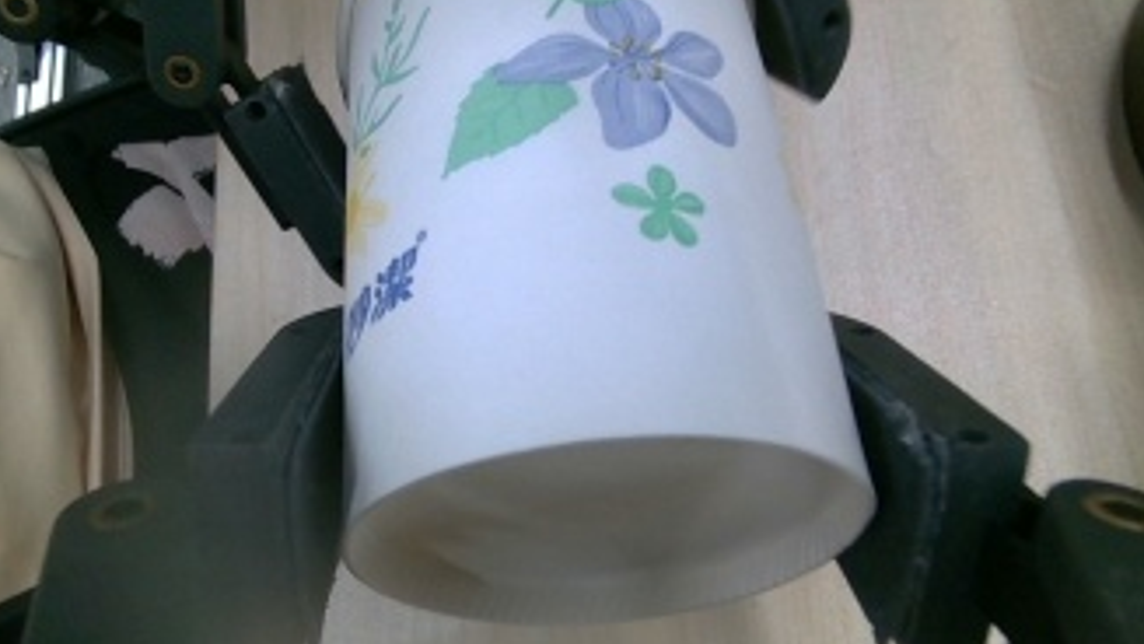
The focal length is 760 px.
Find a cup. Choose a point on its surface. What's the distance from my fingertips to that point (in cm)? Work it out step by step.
Where the fingertips would meet: pixel (565, 358), depth ≈ 11.2 cm
Cup: pixel (606, 474), depth ≈ 6.1 cm
Ahead = object depth - fingertip depth = 6.1 - 11.2 = -5.1 cm
Right of the fingertips ≈ -0.1 cm
Down from the fingertips ≈ 0.6 cm
Total distance = √(ahead² + right² + down²) = √((-5.1)² + (-0.1)² + 0.6²) = 5.1 cm
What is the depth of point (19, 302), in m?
0.254
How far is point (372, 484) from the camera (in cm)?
6.3
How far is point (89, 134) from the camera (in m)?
0.370
